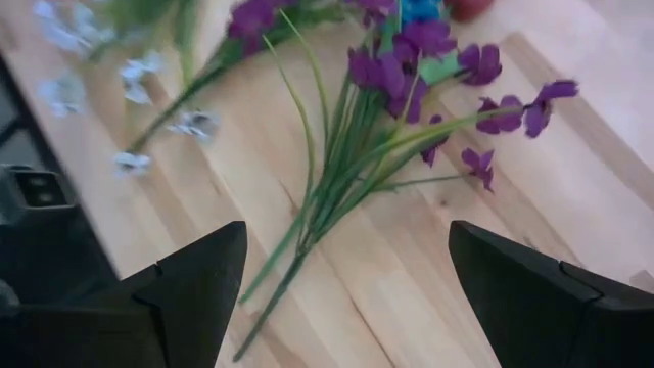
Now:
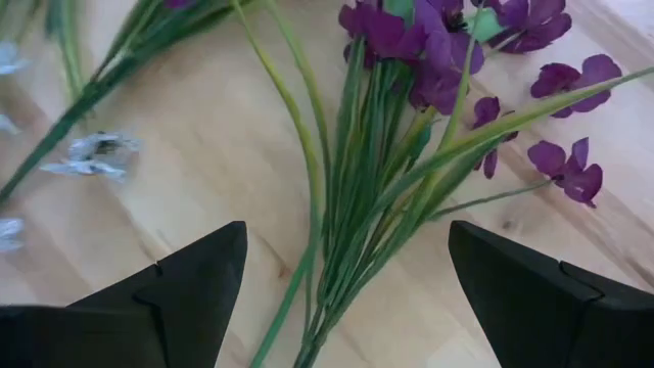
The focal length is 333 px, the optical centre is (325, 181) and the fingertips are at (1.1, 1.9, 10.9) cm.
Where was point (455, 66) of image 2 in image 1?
[405, 94]
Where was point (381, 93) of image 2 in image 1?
[362, 106]
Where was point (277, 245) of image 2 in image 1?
[293, 194]
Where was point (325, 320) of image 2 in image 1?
[311, 240]
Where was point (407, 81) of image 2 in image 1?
[382, 99]
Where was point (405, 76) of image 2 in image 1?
[380, 96]
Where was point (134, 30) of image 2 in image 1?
[223, 51]
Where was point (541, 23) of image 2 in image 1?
[487, 67]
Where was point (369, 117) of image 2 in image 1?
[355, 117]
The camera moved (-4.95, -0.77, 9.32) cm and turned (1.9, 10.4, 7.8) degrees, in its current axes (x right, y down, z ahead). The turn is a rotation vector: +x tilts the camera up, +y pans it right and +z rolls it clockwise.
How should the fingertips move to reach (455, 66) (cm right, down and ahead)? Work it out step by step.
In image 1: (405, 94)
Lens distortion: small
With the camera's turn undone = (405, 94) rotated by (-1.9, -10.4, -7.8) degrees = (332, 102)
Parallax in x = 332 − 455 = -123 px
Pixels from centre = 332 − 325 = 7 px
Depth = (focal length × move right − pixels from centre × move ahead) ÷ parallax = (333 × (-4.95) − 7 × 9.32) ÷ (-123) = (-1648.35 − 65.24) ÷ (-123) = -1713.59 ÷ (-123) = 13.9 cm
Right of the camera = (x − centre x) × depth ÷ focal length = (455 − 325) × 13.9 ÷ 333 = 5.4 cm
Down from the camera = (y − centre y) × depth ÷ focal length = (66 − 181) × 13.9 ÷ 333 = -4.8 cm
From the fingertips = (right, down, depth) − fingertips = (5.4, -4.8, 13.9) − (1.1, 1.9, 10.9) = (4.3, -6.7, 3.0) cm
If I closed now, would that point be between the fingertips? no
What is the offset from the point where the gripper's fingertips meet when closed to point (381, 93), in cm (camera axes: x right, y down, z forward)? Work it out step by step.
In image 1: (362, 106)
Lens distortion: small
With the camera's turn undone = (362, 106) rotated by (-1.9, -10.4, -7.8) degrees = (292, 117)
Parallax in x = 292 − 381 = -89 px
Pixels from centre = 292 − 325 = -33 px
Depth = (focal length × move right − pixels from centre × move ahead) ÷ parallax = (333 × (-4.95) − (-33) × 9.32) ÷ (-89) = (-1648.35 − (-307.56)) ÷ (-89) = -1340.79 ÷ (-89) = 15.1 cm
Right of the camera = (x − centre x) × depth ÷ focal length = (381 − 325) × 15.1 ÷ 333 = 2.5 cm
Down from the camera = (y − centre y) × depth ÷ focal length = (93 − 181) × 15.1 ÷ 333 = -4.0 cm
From the fingertips = (right, down, depth) − fingertips = (2.5, -4.0, 15.1) − (1.1, 1.9, 10.9) = (1.4, -5.9, 4.2) cm
If I closed now, would that point be between the fingertips? no
